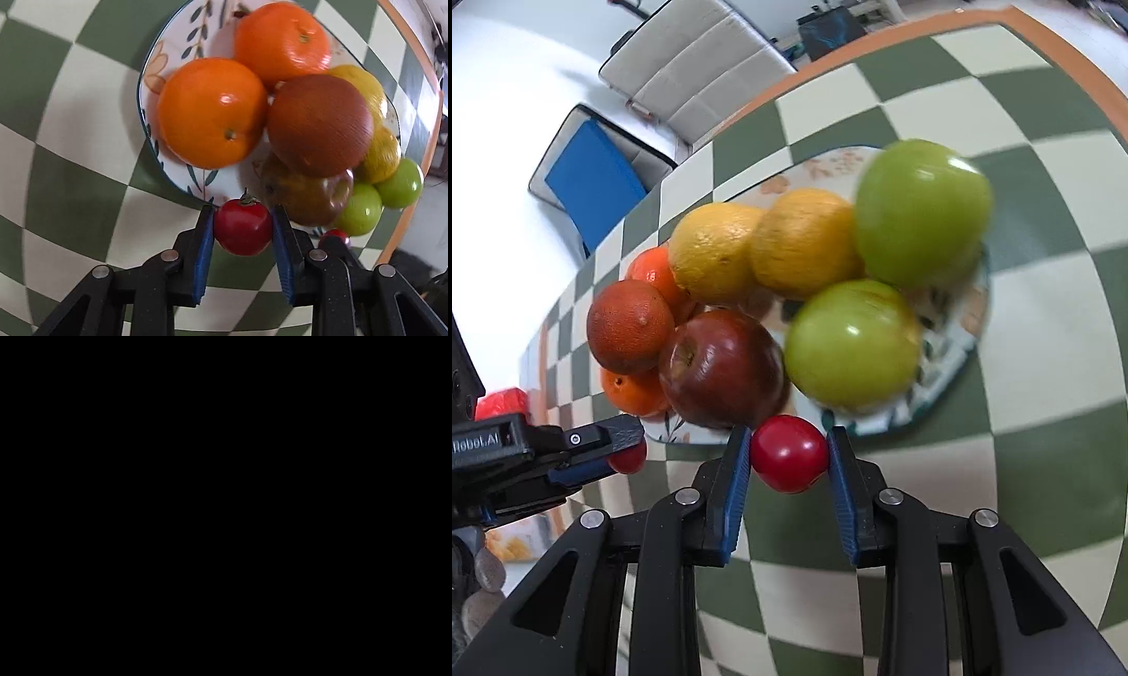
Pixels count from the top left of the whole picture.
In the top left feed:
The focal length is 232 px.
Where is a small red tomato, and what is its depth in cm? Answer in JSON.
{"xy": [243, 228], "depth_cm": 11.3}
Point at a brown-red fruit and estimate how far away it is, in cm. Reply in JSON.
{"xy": [318, 121], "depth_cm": 9.6}
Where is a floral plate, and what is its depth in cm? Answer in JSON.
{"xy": [179, 46], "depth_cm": 13.1}
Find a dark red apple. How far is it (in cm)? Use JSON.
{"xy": [304, 196], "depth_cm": 13.9}
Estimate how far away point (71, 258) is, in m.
0.141
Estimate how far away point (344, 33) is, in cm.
20.5
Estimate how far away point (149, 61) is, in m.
0.117
